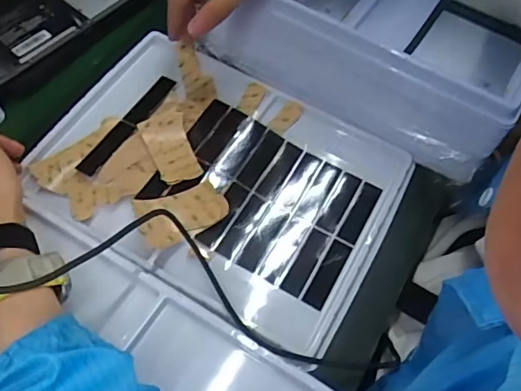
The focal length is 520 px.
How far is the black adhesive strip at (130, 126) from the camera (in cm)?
52.0
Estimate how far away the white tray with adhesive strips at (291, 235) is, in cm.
49.9
